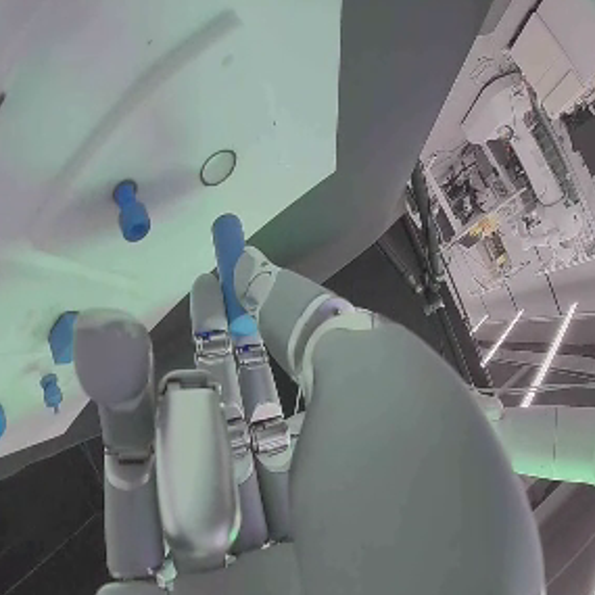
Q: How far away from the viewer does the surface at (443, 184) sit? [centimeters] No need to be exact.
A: The depth is 314 cm.
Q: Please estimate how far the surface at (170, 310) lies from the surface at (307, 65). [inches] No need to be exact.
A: Roughly 8 in.
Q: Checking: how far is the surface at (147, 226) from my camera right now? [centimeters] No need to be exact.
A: Roughly 12 cm.
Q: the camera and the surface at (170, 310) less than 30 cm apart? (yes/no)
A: Yes.
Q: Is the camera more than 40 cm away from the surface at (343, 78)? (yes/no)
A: No.
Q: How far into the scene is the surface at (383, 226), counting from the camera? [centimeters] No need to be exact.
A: Roughly 60 cm.
